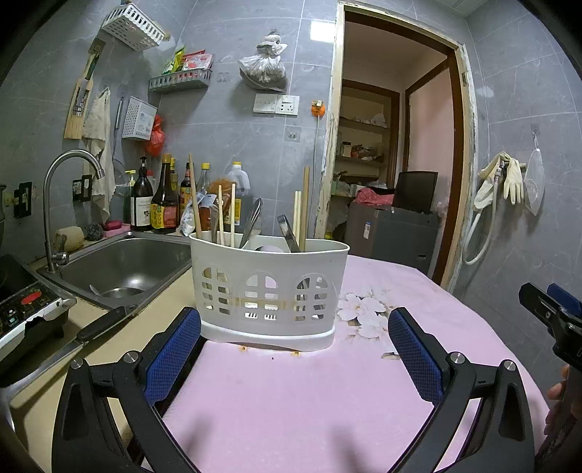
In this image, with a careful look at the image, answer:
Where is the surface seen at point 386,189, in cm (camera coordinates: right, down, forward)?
(87.0, -52.0, 189.2)

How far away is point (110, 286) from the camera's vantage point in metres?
0.476

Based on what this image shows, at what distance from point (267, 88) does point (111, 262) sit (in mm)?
803

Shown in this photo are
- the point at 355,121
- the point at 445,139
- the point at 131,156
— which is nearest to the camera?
the point at 131,156

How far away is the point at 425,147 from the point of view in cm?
142.6

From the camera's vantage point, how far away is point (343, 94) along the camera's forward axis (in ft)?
6.174

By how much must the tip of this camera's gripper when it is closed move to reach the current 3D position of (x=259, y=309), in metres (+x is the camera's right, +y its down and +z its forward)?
(-0.036, 0.036, 0.109)

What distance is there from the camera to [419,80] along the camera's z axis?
4.329ft

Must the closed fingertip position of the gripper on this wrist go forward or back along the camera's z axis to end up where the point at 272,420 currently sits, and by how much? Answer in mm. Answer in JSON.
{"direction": "forward", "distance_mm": 22}

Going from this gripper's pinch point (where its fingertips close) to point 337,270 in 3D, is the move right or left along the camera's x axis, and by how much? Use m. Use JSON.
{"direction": "right", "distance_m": 0.051}

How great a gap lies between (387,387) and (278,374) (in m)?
0.122

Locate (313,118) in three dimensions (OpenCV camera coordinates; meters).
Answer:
(0.081, -0.490, 0.757)

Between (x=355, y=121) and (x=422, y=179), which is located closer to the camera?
(x=422, y=179)

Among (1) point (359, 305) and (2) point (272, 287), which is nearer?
(2) point (272, 287)

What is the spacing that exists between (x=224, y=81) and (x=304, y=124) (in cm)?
39.3

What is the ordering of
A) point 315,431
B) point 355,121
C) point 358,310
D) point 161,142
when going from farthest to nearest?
point 355,121
point 161,142
point 358,310
point 315,431

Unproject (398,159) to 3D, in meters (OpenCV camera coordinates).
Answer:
(1.030, -0.829, 1.874)

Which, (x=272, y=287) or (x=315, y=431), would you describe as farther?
(x=272, y=287)

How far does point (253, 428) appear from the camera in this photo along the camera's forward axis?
0.141 m

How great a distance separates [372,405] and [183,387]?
190 millimetres

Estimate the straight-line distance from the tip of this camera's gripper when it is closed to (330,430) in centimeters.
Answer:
13.2

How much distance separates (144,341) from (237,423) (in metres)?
0.152

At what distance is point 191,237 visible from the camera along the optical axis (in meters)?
0.240

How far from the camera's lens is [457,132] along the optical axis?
81.7 centimetres

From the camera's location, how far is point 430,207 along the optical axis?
4.055ft

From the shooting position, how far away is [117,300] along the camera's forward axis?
26.2 centimetres

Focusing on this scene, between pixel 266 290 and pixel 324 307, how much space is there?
2.81 inches
